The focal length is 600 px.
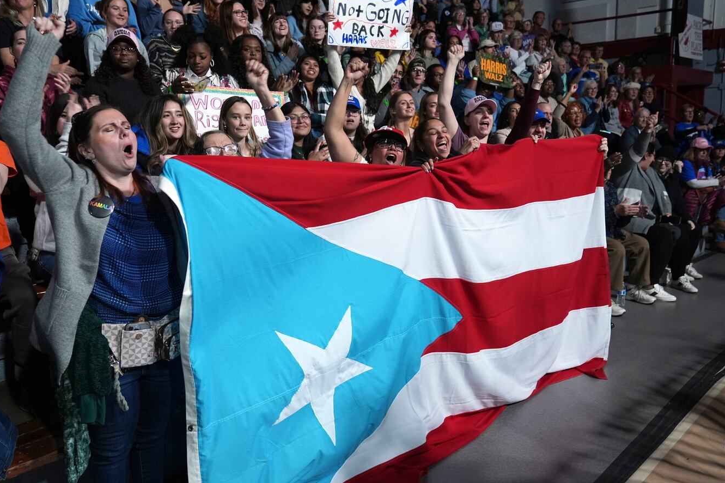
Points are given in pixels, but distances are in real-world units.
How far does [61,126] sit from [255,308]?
69.7 inches

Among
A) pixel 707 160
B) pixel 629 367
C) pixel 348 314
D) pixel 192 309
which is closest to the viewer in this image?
pixel 192 309

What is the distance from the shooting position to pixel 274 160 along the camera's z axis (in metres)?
2.27

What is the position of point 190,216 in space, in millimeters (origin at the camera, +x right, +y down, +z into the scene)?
(-587, -86, 2015)

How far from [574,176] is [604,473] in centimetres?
177

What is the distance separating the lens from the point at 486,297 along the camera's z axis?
10.2ft

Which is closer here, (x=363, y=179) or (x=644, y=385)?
(x=363, y=179)

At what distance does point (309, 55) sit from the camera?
5631 millimetres

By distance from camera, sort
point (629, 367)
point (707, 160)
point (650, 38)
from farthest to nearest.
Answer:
point (650, 38), point (707, 160), point (629, 367)

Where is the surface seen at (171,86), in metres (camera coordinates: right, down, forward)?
(-1.50, -1.21, 4.61)

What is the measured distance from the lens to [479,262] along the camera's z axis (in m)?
3.09

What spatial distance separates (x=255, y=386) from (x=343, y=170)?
966 mm

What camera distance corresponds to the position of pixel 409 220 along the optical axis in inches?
110

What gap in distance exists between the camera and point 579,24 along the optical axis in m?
15.0

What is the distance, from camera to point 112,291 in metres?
2.00

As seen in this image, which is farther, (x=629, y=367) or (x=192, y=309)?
(x=629, y=367)

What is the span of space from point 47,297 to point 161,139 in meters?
1.31

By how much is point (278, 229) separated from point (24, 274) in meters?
1.39

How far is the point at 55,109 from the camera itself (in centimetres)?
312

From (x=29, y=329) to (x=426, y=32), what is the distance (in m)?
6.41

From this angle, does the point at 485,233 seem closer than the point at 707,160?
Yes

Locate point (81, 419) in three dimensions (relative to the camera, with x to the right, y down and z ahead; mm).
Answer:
(-939, 594, 1977)

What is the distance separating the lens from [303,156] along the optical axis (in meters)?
4.56
